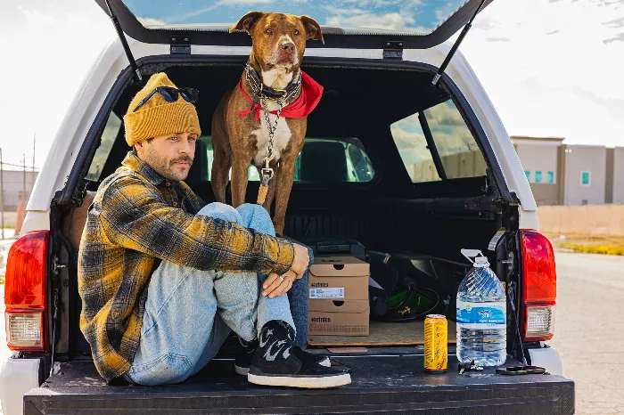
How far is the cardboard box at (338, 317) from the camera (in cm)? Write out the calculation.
Opposite edges: (308, 317), (369, 318)
Real size ≈ 31.3 cm
Size in the image = √((369 − 308)² + (318 − 317)²) = 61 px
Focal length ≈ 610 px
Depth = focal length × real size / size in the image = 610 × 31.3 / 61 = 313.0 cm
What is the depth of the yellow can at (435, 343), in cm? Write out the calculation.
Opposite edges: (435, 314), (435, 372)
Real size ≈ 22.1 cm
Size in the image = 372 − 314 = 58 px
Depth = focal length × real size / size in the image = 610 × 22.1 / 58 = 232.4 cm
